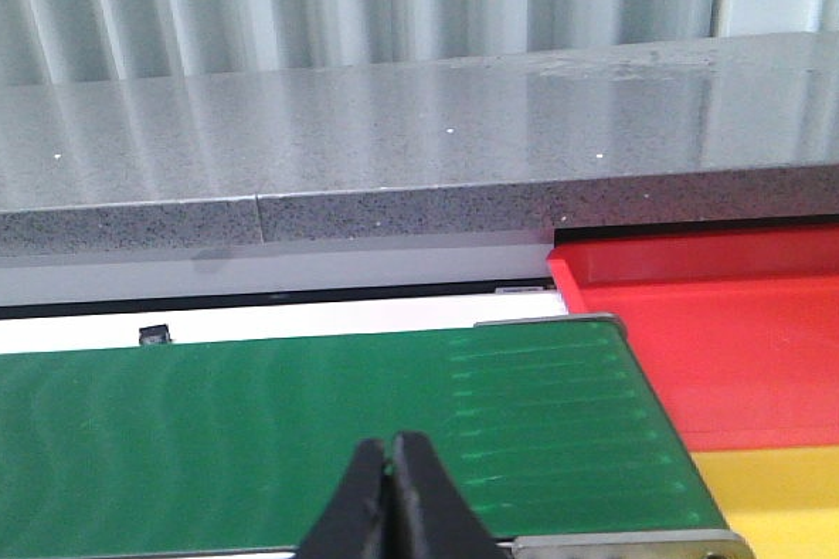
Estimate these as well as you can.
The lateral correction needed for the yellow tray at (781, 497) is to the right.
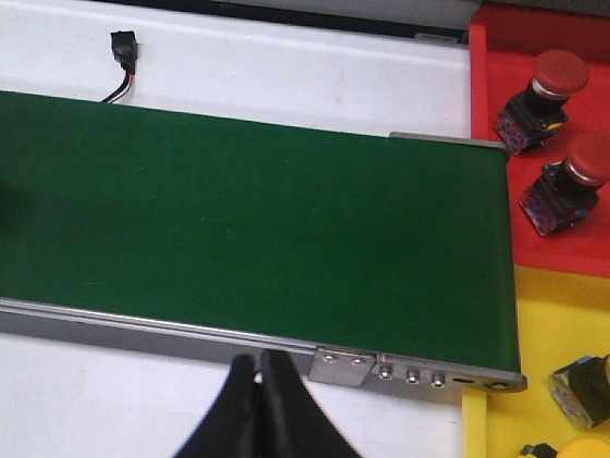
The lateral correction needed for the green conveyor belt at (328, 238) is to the right.
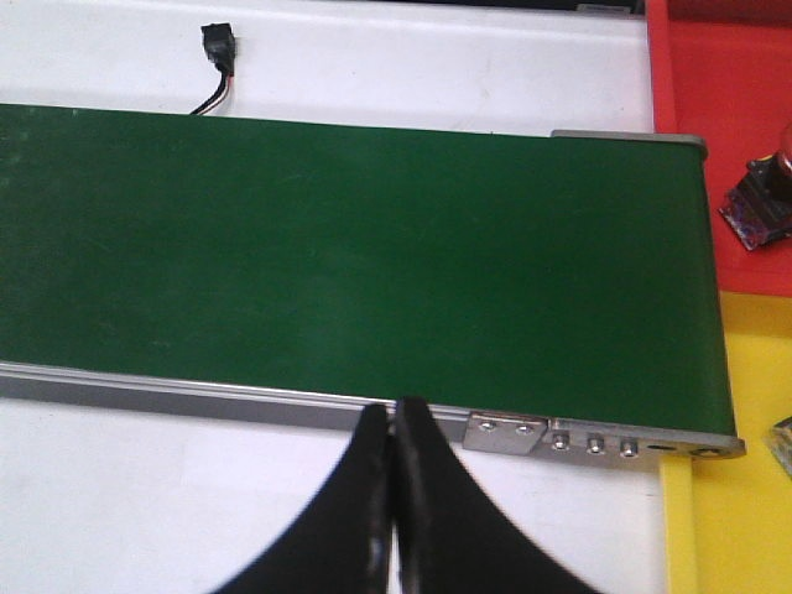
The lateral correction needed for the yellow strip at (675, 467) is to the right.
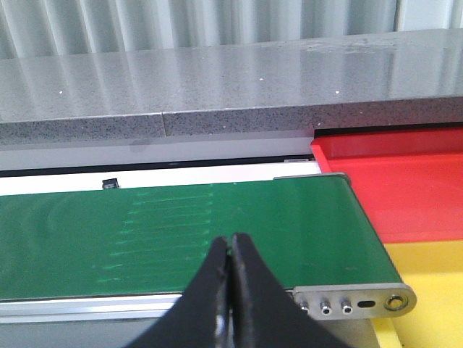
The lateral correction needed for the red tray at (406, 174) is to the right.
